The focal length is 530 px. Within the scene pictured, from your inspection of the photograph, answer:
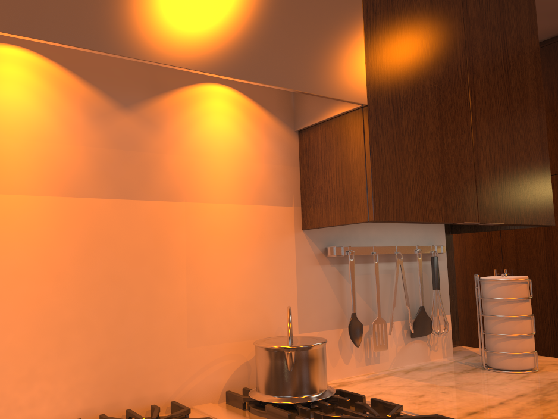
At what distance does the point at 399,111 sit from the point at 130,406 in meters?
1.02

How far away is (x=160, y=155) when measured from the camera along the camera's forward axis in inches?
53.8

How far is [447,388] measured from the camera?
1448mm

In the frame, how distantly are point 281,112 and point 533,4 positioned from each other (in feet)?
3.56

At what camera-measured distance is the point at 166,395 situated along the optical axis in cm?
131

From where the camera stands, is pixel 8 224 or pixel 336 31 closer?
pixel 8 224

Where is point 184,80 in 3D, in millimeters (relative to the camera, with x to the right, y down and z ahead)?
(-256, -349, 1427)

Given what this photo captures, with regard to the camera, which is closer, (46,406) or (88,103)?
(46,406)

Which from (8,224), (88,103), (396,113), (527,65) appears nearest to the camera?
(8,224)

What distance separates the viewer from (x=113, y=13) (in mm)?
1012

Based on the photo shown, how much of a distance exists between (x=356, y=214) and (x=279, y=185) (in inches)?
10.8

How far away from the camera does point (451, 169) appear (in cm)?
155

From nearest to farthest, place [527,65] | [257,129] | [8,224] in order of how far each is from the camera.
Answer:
[8,224], [257,129], [527,65]

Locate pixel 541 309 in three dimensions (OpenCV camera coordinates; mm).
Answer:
(1583, 604, 3170)

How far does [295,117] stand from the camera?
1.62m

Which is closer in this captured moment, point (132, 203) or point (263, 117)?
point (132, 203)

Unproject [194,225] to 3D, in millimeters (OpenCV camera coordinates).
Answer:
(-223, 42, 1399)

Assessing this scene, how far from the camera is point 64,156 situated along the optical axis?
1.23 m

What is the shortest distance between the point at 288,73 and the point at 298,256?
57 centimetres

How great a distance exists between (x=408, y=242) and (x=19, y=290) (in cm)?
125

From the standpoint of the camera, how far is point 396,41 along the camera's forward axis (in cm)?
147

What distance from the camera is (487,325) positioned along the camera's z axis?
5.54 ft

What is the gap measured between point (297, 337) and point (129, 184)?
591 millimetres
